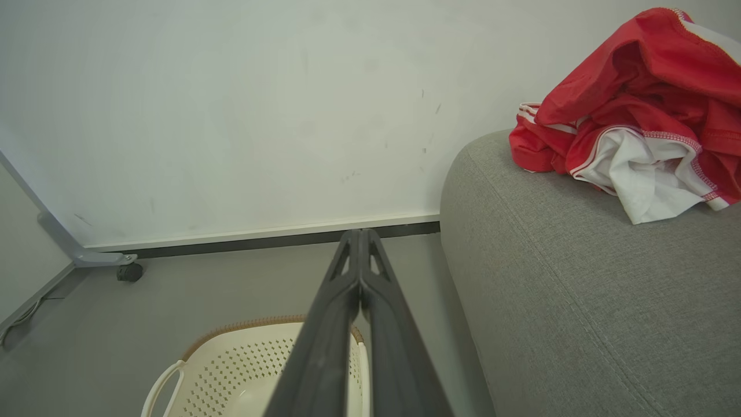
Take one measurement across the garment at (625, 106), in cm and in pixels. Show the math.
Actual size ≈ 16.3 cm
Edges: (625, 23), (625, 210)
Size in the image = 210 - 23 = 187 px
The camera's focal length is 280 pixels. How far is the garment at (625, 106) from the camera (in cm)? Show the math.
Distance from the camera = focal length · actual size / size in the image = 280 · 16.3 / 187 = 24.4 cm
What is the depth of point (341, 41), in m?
0.537
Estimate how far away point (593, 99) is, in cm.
25.3
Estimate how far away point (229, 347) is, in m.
0.490
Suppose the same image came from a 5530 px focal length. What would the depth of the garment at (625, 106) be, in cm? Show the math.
Distance from the camera = focal length · actual size / size in the image = 5530 · 16.3 / 187 = 482.0 cm
